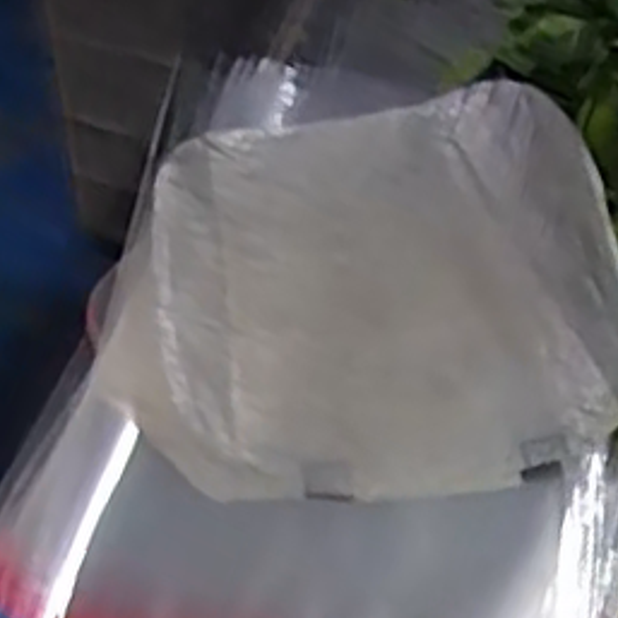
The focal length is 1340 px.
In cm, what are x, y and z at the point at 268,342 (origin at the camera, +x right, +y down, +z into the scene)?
(-2.0, 1.7, 66.5)

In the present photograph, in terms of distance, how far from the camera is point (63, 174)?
71.00 inches

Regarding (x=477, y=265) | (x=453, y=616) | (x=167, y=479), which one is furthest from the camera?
(x=477, y=265)

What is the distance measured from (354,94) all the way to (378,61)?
0.078ft

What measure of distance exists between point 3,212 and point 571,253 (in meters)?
1.318

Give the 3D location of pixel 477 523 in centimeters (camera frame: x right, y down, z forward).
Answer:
(7.7, 9.8, 60.8)

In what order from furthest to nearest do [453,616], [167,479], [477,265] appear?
[477,265], [167,479], [453,616]

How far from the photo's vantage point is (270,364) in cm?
65.8

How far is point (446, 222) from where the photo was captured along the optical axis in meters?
0.727

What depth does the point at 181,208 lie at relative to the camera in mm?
691

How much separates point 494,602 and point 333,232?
0.770 feet

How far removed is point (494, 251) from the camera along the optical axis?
71.1 cm

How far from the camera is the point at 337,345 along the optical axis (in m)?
0.669

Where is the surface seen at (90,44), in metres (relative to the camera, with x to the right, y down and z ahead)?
(-0.267, -0.321, 1.677)

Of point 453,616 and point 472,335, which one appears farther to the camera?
point 472,335

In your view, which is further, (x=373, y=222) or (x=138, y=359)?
(x=373, y=222)

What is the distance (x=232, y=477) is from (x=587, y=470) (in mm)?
169

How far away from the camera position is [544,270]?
0.686 m

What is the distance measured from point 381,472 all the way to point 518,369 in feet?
0.289

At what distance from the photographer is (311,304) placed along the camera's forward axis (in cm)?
68.8

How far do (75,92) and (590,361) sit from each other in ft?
3.873

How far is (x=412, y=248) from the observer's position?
722 millimetres

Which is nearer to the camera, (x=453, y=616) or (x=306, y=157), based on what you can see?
(x=453, y=616)
